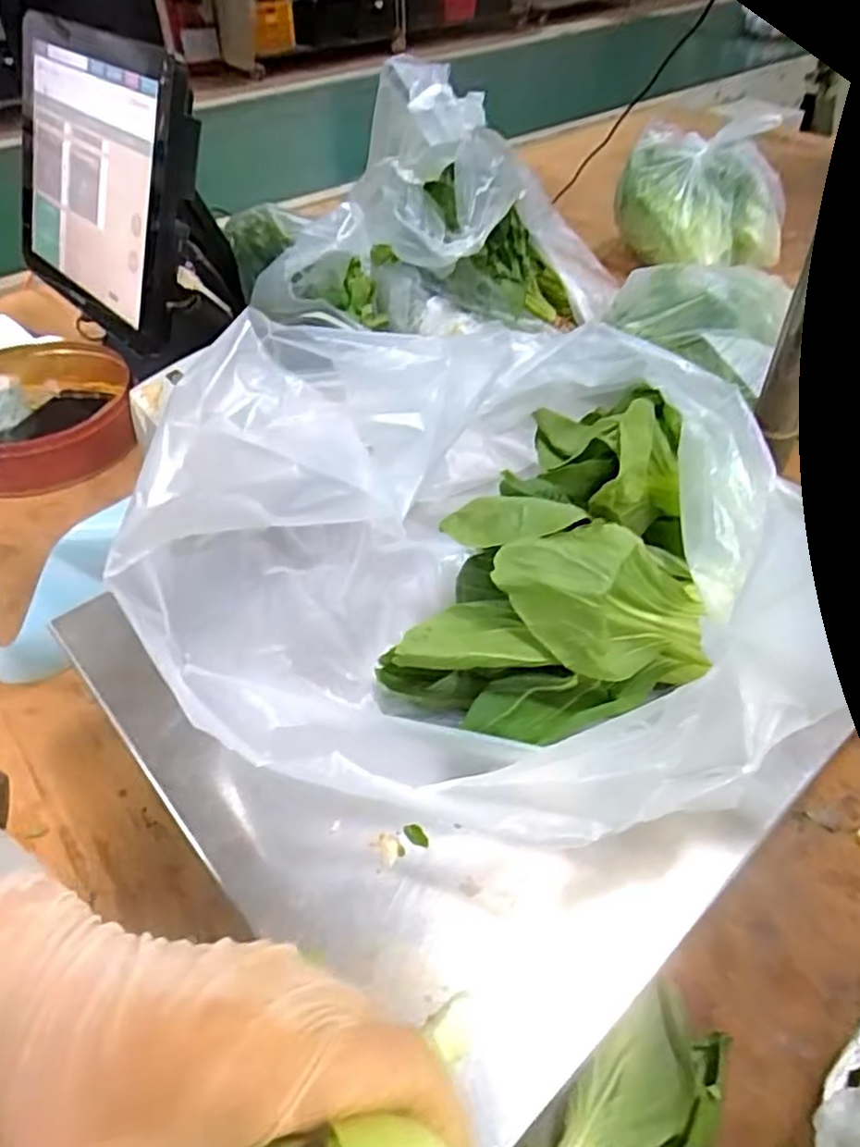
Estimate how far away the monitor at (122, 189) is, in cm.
82.9
